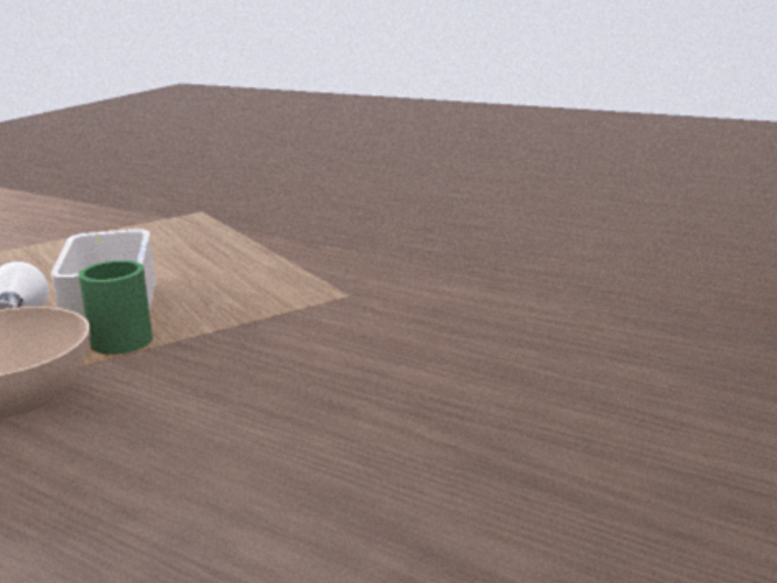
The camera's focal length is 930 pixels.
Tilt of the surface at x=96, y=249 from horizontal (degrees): 90
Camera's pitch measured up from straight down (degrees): 69
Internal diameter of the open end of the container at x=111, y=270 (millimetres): 46
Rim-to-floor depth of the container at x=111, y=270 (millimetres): 66
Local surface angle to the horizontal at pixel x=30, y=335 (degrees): 60
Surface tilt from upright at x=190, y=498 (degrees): 90
